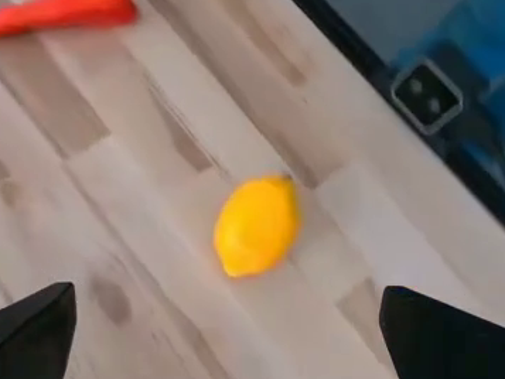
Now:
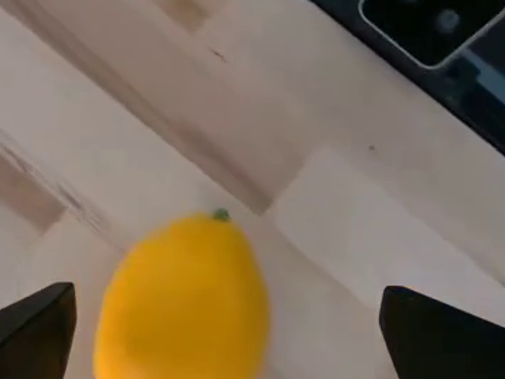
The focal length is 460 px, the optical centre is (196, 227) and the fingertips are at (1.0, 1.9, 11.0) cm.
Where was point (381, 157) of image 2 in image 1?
[387, 173]
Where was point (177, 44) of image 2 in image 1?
[285, 92]
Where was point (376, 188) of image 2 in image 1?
[380, 190]
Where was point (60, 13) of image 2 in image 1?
[226, 66]
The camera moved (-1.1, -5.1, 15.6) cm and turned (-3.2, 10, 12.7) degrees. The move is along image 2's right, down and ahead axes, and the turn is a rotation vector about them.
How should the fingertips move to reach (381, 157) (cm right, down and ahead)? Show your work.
Match in image 1: (387, 173)
Lens distortion: small
Without the rotation = (387, 173) rotated by (3.2, -10, -12.7) degrees = (282, 120)
Shift in x = 282 - 381 = -99 px
Pixels from centre = 282 - 196 = 86 px
Depth = (focal length × move right - pixels from centre × move ahead) / shift = (460 × (-1.1) - 86 × 15.6) / (-99) = (-506 - 1341.6) / (-99) = -1847.6 / (-99) = 18.7 cm
Right of the camera = (x - centre x) × depth / focal length = (381 - 196) × 18.7 / 460 = 7.5 cm
Down from the camera = (y - centre y) × depth / focal length = (157 - 227) × 18.7 / 460 = -2.8 cm
From the fingertips = (right, down, depth) - fingertips = (7.5, -2.8, 18.7) - (1.0, 1.9, 11.0) = (6.5, -4.7, 7.7) cm
Between the fingers? no
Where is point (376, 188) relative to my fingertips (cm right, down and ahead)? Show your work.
Match in image 1: (380, 190)
Lens distortion: small
Without the rotation = (380, 190) rotated by (3.2, -10, -12.7) degrees = (279, 137)
Shift in x = 279 - 376 = -97 px
Pixels from centre = 279 - 196 = 83 px
Depth = (focal length × move right - pixels from centre × move ahead) / shift = (460 × (-1.1) - 83 × 15.6) / (-97) = (-506 - 1294.8) / (-97) = -1800.8 / (-97) = 18.6 cm
Right of the camera = (x - centre x) × depth / focal length = (376 - 196) × 18.6 / 460 = 7.3 cm
Down from the camera = (y - centre y) × depth / focal length = (188 - 227) × 18.6 / 460 = -1.6 cm
From the fingertips = (right, down, depth) - fingertips = (7.3, -1.6, 18.6) - (1.0, 1.9, 11.0) = (6.3, -3.5, 7.6) cm
Between the fingers? no
